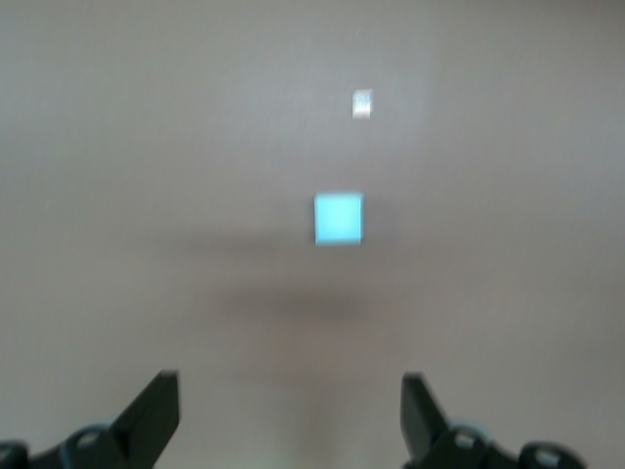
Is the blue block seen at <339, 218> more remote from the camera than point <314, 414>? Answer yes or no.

No

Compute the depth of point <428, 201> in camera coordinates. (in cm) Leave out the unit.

55.3

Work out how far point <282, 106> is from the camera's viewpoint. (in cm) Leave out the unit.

52.4

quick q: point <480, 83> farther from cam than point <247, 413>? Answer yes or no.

No

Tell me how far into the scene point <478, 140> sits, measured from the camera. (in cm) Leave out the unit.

53.6

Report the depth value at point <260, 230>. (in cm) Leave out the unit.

56.0

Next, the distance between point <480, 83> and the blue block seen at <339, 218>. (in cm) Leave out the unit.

27.3

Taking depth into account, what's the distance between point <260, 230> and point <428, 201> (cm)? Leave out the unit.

25.0

